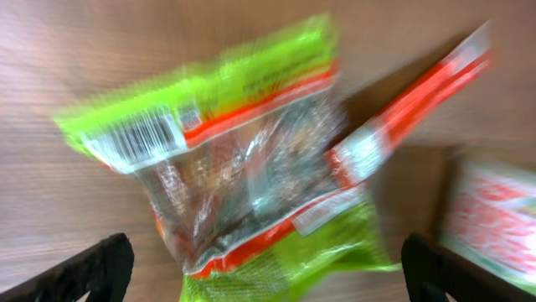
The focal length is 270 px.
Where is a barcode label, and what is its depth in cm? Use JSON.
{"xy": [142, 141], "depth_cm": 12.0}
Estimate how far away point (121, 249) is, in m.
0.089
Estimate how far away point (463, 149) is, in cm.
21.9
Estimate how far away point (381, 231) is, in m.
0.211
